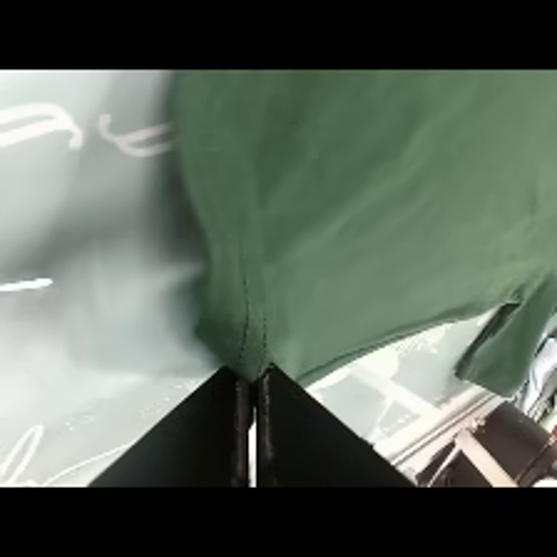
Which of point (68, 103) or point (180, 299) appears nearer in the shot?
point (68, 103)

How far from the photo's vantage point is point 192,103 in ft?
0.46

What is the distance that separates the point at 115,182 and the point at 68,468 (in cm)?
10.4

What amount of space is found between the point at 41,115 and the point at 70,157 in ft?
0.04

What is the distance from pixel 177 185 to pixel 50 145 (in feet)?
0.12

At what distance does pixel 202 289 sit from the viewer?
186mm

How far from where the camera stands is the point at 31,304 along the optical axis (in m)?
0.14

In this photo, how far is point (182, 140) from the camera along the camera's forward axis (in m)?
0.14

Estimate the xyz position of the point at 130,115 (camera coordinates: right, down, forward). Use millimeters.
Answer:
(-29, -38, 132)

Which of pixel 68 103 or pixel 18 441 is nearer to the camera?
pixel 68 103

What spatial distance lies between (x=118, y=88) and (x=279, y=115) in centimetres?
5.0

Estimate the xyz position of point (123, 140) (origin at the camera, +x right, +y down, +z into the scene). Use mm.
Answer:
(-31, -33, 135)

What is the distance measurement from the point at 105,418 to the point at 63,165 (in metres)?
0.09

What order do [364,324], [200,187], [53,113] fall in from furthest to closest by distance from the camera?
[364,324] > [200,187] > [53,113]

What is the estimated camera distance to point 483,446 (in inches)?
28.10

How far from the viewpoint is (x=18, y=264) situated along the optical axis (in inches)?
5.33

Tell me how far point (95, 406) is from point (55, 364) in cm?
2.8

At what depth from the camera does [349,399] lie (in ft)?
1.15

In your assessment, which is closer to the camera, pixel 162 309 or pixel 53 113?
pixel 53 113

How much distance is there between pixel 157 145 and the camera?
0.465 ft

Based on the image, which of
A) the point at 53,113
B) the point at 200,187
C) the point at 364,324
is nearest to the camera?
the point at 53,113

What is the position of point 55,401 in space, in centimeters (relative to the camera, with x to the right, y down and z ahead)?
(-5.8, 3.2, 17.0)

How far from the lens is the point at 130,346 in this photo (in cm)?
17.8
